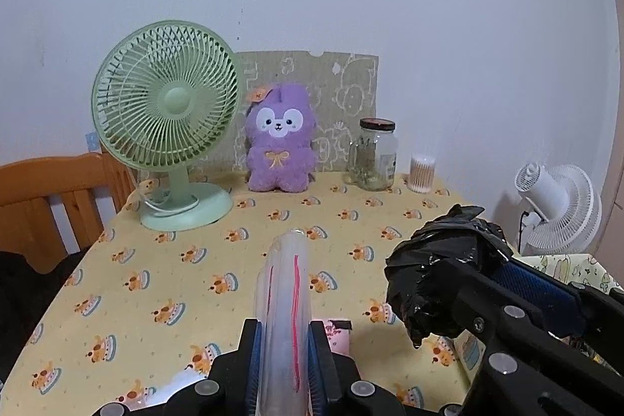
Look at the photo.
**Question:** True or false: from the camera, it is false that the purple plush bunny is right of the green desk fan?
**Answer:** false

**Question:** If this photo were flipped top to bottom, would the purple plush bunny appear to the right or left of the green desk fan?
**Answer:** right

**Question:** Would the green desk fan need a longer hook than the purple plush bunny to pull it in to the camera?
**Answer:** no

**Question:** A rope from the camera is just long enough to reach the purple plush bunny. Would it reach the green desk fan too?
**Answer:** yes

